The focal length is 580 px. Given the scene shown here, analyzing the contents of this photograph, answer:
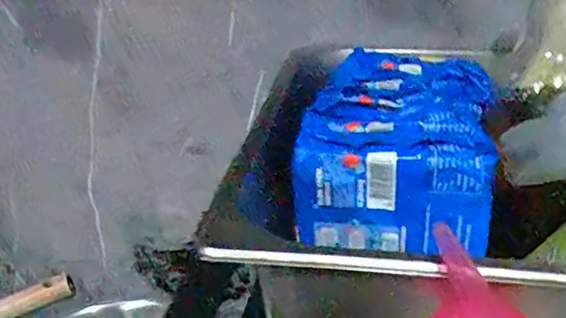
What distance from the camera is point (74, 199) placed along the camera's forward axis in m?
0.676

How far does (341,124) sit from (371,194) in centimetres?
5.3

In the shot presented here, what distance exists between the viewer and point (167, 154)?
629 mm

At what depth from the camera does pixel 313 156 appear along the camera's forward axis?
14.79 inches

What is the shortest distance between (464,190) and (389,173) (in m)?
0.049

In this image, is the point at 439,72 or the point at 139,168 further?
the point at 139,168

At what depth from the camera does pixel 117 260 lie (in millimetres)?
739

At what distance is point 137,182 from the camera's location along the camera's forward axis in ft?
2.165

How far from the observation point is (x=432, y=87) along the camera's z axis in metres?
0.441

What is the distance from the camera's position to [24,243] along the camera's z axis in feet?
2.371

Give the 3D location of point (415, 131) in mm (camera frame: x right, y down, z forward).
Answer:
(87, -18, 385)

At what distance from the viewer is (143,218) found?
712mm

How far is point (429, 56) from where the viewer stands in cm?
51.8

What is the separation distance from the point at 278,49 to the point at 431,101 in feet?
0.443

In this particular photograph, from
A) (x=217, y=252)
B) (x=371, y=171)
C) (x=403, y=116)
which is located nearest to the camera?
(x=217, y=252)

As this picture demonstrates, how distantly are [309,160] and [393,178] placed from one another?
55 mm

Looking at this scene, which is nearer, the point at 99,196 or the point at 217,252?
the point at 217,252

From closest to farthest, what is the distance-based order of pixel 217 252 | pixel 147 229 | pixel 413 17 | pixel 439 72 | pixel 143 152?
pixel 217 252 < pixel 439 72 < pixel 413 17 < pixel 143 152 < pixel 147 229

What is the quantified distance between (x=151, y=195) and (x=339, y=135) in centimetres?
35.7

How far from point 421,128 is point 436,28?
22.9 cm

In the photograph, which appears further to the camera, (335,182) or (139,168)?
(139,168)

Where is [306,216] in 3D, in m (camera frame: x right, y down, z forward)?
(0.016, 0.040, 0.402)

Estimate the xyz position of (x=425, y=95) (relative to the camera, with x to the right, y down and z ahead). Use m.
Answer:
(0.104, -0.047, 0.428)
